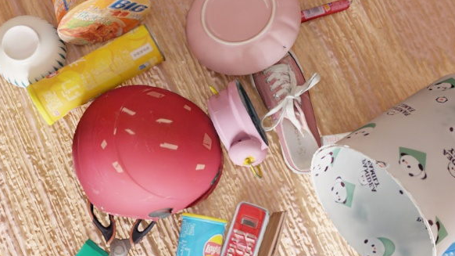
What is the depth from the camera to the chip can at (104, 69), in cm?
113.8
